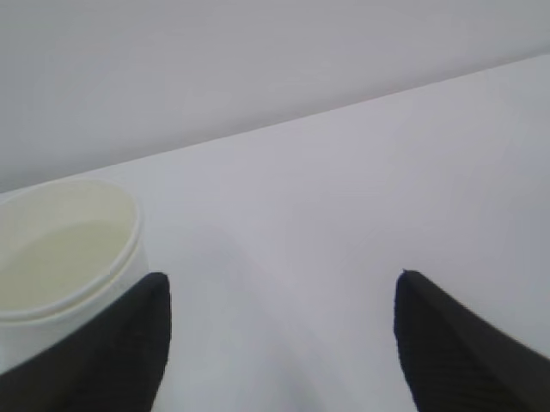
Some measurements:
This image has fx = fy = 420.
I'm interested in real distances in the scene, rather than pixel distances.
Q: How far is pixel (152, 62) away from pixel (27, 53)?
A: Best guess: 8.9 cm.
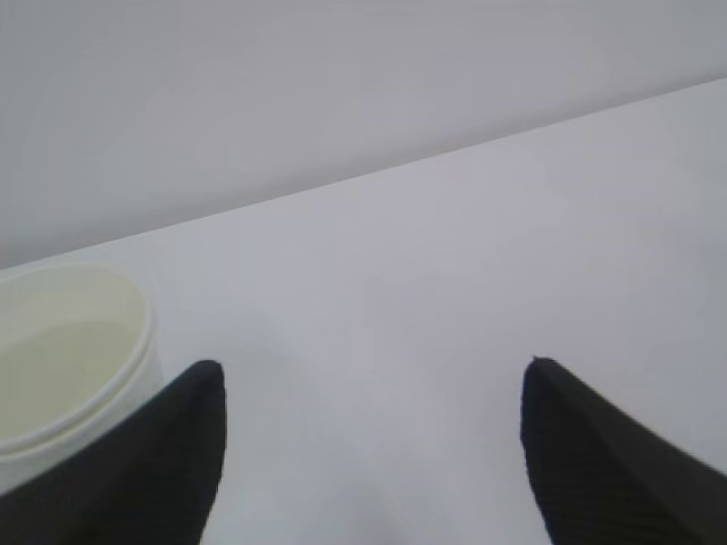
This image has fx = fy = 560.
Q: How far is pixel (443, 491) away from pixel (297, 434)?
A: Best guess: 6.3 cm.
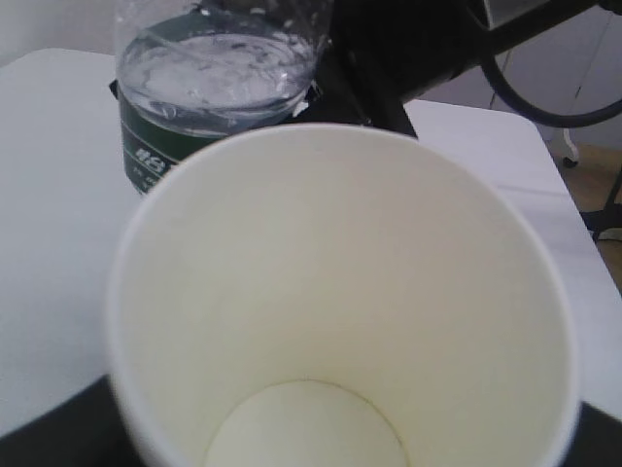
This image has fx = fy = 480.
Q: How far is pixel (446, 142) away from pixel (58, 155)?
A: Best guess: 34.4 cm.
